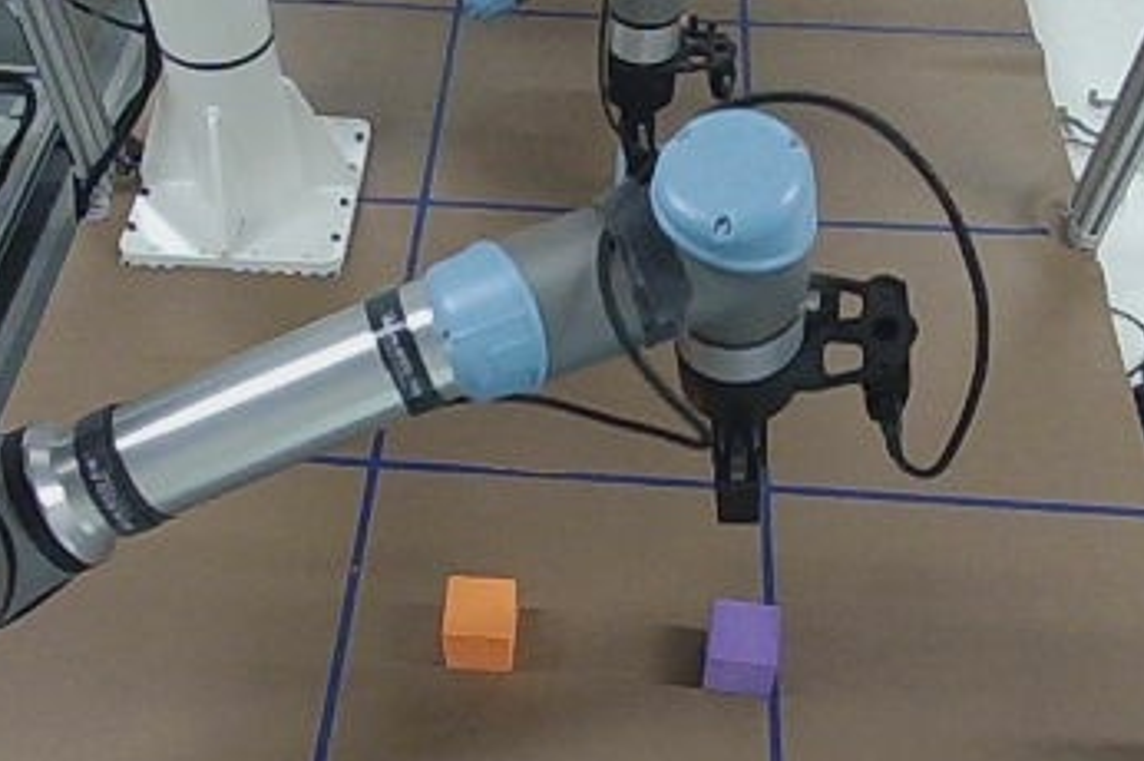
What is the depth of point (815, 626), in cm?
114.4
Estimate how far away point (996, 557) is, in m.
1.191
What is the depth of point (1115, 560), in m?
1.184
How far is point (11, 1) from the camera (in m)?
1.254
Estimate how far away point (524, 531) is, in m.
1.203
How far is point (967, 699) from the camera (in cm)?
110.2
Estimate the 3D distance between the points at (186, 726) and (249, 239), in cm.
60.3
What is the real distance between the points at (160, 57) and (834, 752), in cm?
99.7
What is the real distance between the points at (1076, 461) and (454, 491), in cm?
63.9
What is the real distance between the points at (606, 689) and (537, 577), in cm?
13.6
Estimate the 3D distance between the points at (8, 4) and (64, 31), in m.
0.060
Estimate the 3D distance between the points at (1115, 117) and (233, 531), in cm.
103.3
